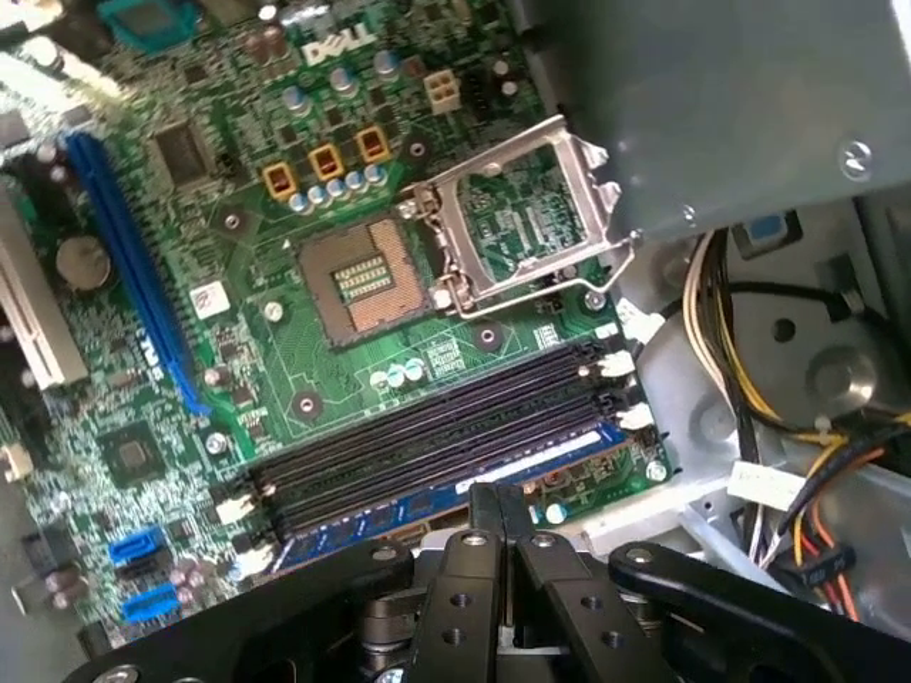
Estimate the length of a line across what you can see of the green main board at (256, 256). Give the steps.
Physical span ≈ 16.4 cm
Opposite edges: (120, 50), (363, 418)
Apparent span = √((363 - 120)² + (418 - 50)²) = 441 px
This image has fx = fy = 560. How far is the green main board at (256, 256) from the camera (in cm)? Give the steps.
Distance = focal length × physical span / apparent span = 560 × 16.4 / 441 = 20.8 cm
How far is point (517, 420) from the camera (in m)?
0.214
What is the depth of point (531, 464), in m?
0.194
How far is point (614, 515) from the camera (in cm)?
23.3
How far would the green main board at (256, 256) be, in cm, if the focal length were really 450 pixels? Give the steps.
Distance = focal length × physical span / apparent span = 450 × 16.4 / 441 = 16.7 cm
